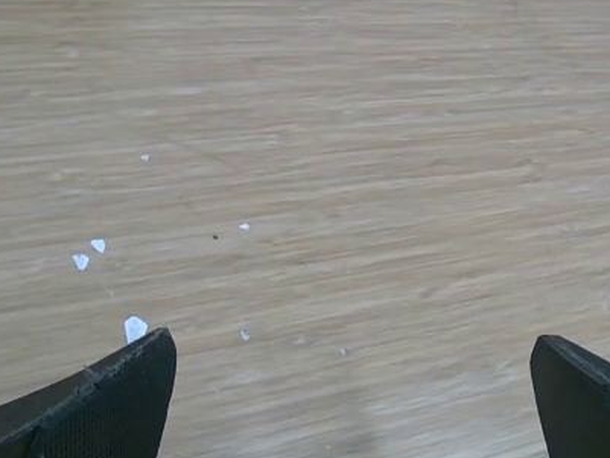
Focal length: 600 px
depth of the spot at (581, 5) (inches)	16.5
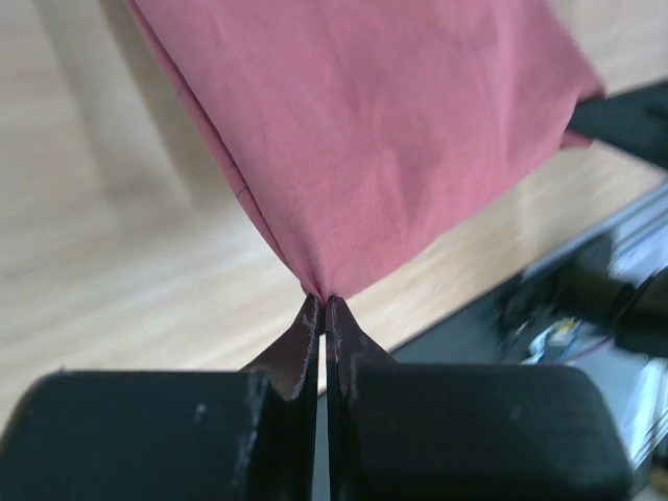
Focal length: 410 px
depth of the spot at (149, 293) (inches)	8.3
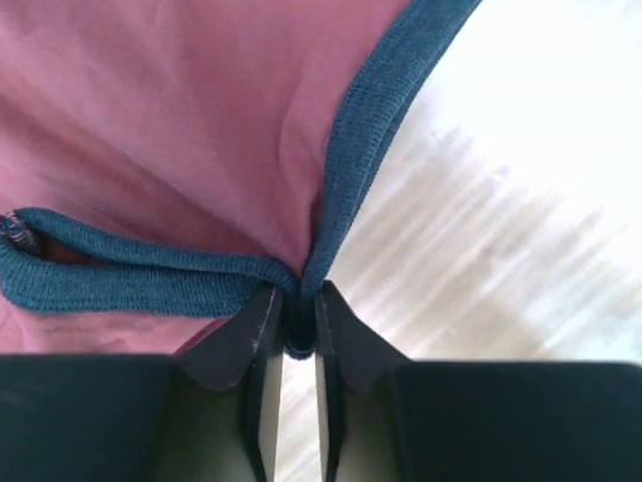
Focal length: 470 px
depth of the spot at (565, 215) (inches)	7.7
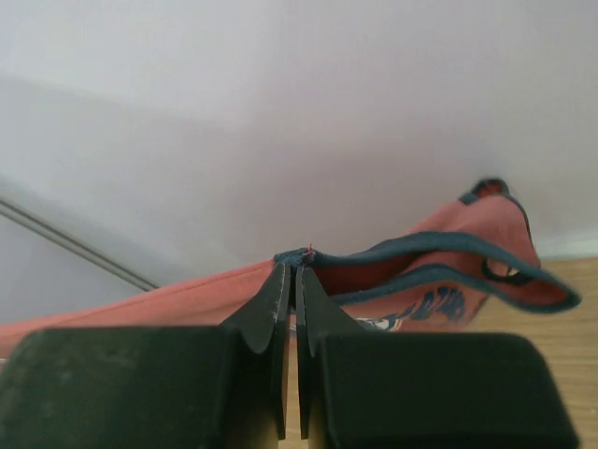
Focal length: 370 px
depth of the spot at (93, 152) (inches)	23.2
